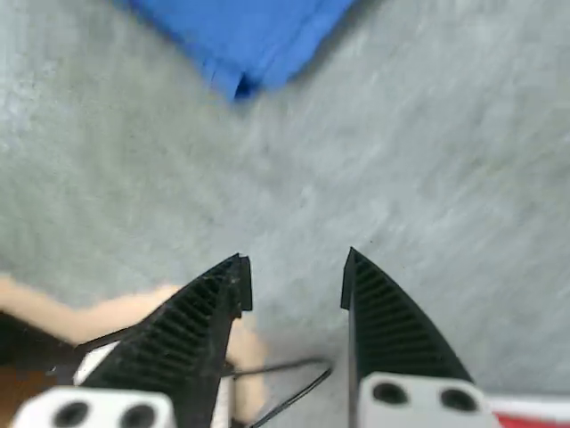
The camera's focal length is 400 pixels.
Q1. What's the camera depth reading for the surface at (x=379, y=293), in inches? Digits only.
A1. 4.4

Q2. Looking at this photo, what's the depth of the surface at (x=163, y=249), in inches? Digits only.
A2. 9.6

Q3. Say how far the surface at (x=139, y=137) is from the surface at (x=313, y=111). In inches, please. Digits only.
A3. 3.6

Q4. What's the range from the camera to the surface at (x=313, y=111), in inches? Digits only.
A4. 8.1

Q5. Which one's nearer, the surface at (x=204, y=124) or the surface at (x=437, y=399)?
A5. surface at (x=437, y=399)

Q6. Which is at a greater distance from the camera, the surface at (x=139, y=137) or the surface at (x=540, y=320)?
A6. surface at (x=540, y=320)

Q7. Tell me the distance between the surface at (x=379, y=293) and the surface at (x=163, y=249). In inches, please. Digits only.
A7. 6.5

